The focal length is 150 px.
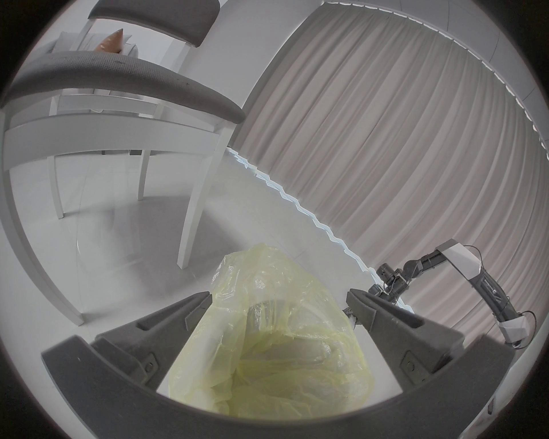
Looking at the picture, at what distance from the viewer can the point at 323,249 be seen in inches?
39.65

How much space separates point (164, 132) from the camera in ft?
0.48

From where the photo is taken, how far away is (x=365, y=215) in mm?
1117

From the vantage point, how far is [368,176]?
3.569 ft

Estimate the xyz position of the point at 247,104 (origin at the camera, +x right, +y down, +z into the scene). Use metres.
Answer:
(-0.360, -1.525, 1.620)

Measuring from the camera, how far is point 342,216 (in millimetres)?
1243

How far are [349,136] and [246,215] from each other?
42.95 inches

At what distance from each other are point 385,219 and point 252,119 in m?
1.79

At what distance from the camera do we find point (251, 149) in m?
1.66

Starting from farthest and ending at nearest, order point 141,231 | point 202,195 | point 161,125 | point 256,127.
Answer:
point 256,127, point 141,231, point 202,195, point 161,125

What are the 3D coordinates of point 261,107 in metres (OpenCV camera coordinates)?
(-0.161, -1.357, 1.515)

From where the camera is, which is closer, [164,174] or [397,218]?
[164,174]

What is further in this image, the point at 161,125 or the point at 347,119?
the point at 347,119

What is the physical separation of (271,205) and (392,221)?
989mm

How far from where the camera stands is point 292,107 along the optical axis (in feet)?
4.35

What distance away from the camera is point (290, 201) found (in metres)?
1.47

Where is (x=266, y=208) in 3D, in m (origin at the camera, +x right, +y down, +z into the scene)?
(-0.060, -0.082, 1.041)

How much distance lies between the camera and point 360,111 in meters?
1.00

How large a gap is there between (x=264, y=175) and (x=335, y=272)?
1.23m

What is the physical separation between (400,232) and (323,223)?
675 mm

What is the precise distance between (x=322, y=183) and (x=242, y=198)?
74.4cm

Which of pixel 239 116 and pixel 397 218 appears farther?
pixel 397 218

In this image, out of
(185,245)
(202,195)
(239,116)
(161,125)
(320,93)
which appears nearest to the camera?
(161,125)
